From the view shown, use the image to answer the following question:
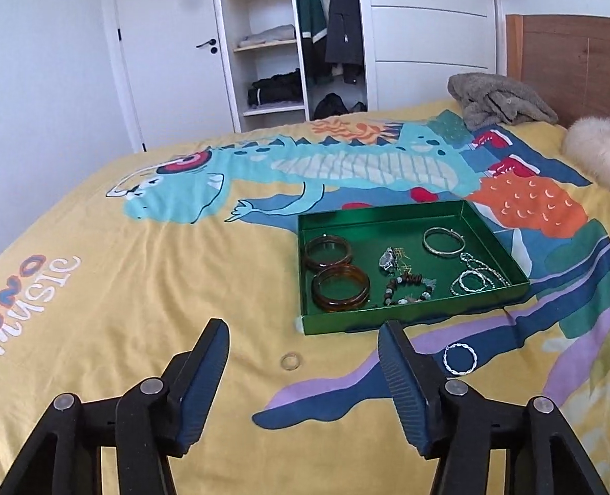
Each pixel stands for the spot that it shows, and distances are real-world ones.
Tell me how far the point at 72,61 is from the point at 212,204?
203.3 centimetres

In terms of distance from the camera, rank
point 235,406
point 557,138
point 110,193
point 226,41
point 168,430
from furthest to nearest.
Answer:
point 226,41 → point 110,193 → point 557,138 → point 235,406 → point 168,430

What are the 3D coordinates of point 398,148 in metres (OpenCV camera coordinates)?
(0.251, -0.265, 0.791)

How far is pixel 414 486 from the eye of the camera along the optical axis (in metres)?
0.203

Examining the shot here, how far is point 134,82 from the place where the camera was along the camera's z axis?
196.9cm

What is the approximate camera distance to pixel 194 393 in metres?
0.077

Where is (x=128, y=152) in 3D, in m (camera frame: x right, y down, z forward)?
(-1.482, -0.799, 2.258)

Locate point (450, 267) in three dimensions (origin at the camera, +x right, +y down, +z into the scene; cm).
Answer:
(20.9, 3.0, 42.0)

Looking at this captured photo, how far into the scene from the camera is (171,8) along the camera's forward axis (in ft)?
5.310

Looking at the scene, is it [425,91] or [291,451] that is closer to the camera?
[291,451]

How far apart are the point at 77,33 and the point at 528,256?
8.905 ft

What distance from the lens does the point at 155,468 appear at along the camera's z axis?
0.048m

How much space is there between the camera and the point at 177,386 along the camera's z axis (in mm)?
75

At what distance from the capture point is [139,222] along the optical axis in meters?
0.626

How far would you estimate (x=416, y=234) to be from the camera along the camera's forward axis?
19.30 inches

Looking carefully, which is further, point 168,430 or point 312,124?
point 312,124

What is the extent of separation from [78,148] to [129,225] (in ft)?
5.675

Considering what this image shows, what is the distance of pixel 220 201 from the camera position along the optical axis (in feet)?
2.157

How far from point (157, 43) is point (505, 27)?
7.357ft

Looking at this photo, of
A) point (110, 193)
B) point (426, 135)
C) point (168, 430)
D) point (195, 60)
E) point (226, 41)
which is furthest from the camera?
point (195, 60)

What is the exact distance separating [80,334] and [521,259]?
2.200 feet

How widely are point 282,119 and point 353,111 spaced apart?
1.414ft

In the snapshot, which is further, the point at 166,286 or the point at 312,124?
the point at 312,124
